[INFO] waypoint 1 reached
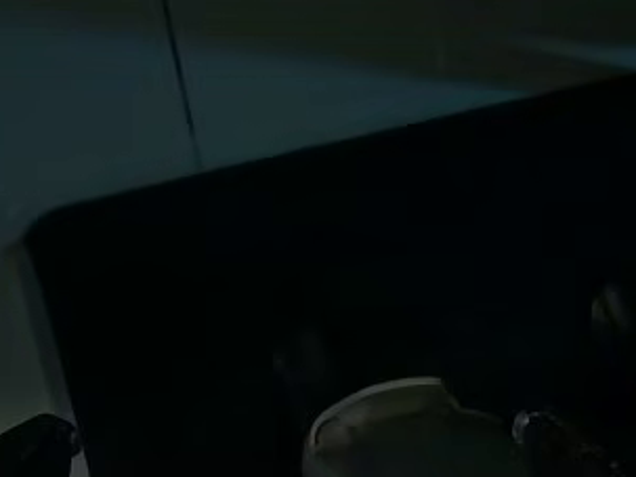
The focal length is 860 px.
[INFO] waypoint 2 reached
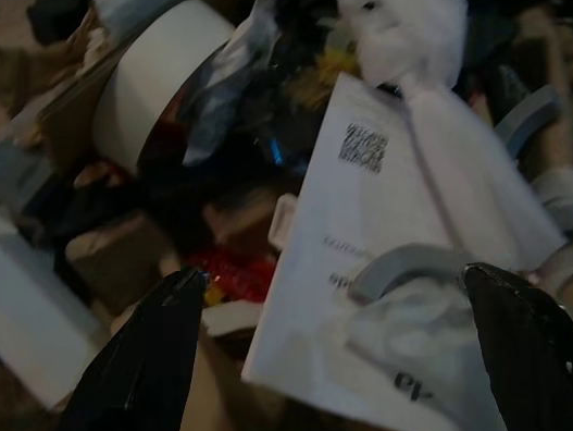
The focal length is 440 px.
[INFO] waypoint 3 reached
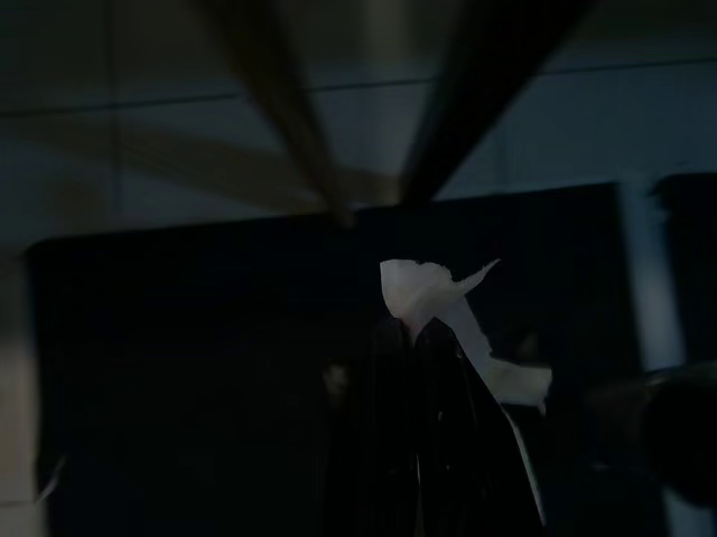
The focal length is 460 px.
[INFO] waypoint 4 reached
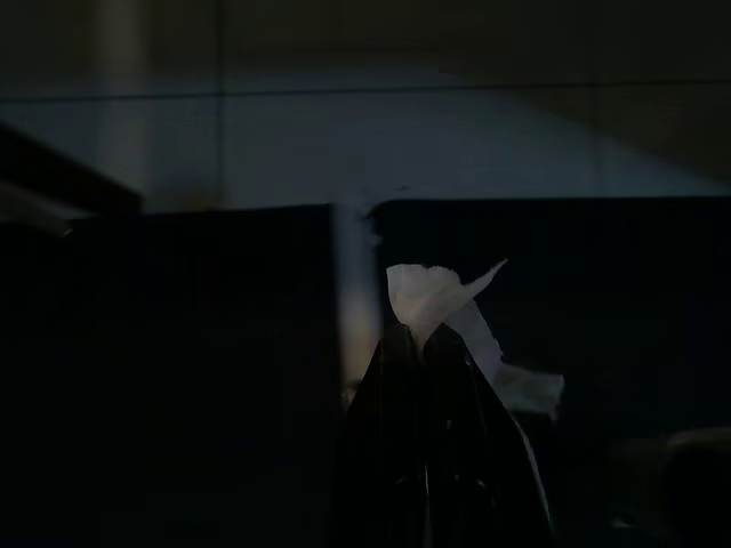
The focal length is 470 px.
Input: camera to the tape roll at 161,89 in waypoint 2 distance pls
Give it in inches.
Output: It's roughly 6.5 inches from the lens.
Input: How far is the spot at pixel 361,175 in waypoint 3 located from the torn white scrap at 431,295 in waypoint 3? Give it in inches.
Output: I'd say 22.8 inches.
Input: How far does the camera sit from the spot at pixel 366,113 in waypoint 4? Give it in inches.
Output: Its depth is about 29.5 inches.
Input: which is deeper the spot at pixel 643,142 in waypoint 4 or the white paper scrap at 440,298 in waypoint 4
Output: The spot at pixel 643,142 in waypoint 4.
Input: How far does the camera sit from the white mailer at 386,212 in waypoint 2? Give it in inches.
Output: It's roughly 6.9 inches from the lens.
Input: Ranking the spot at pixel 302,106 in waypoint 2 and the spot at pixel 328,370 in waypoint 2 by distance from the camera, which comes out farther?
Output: I'd go with the spot at pixel 302,106 in waypoint 2.
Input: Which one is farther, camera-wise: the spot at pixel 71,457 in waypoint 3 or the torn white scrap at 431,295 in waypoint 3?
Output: The spot at pixel 71,457 in waypoint 3 is further away.
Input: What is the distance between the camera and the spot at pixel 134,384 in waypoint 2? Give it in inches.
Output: It's 2.7 inches away.
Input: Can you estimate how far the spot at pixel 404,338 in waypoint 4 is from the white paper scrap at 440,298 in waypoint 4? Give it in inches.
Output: It comes to 0.7 inches.
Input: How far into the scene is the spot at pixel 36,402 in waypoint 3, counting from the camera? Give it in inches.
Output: The spot at pixel 36,402 in waypoint 3 sits about 24.4 inches away.
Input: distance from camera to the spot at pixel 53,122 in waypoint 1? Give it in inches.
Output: Approximately 24.6 inches.
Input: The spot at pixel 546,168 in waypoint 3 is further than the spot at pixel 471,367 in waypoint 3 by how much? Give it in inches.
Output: About 24.1 inches.
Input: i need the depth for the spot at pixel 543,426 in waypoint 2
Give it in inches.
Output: It's about 2.8 inches away.
